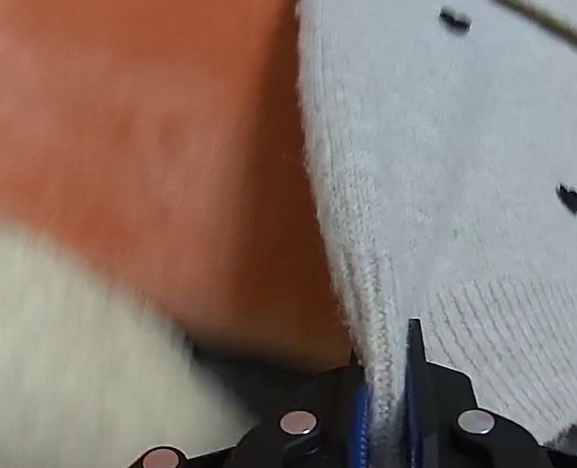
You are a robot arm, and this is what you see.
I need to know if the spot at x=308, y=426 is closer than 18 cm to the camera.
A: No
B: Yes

B: Yes

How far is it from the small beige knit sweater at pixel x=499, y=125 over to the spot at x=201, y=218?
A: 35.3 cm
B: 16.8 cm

B: 16.8 cm

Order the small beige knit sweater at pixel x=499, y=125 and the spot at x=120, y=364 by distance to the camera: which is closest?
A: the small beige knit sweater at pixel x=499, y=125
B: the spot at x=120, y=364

B: the spot at x=120, y=364

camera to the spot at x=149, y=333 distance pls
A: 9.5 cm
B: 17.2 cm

B: 17.2 cm

